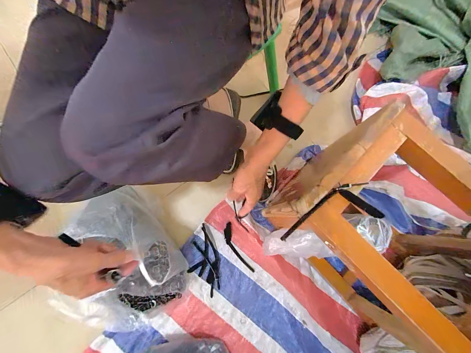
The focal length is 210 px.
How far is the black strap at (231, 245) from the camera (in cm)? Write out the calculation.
Endpoints: (227, 222), (252, 272)
Physical size ≈ 14.6 cm
Size in the image = sqrt((252 - 227)^2 + (272 - 222)^2) = 56 px
Distance from the camera = focal length * physical size / size in the image = 210 * 14.6 / 56 = 54.8 cm
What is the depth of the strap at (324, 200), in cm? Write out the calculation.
Endpoints: (280, 238), (384, 215)
Physical size ≈ 13.3 cm
Size in the image = sqrt((384 - 280)^2 + (238 - 215)^2) = 107 px
Distance from the camera = focal length * physical size / size in the image = 210 * 13.3 / 107 = 26.1 cm
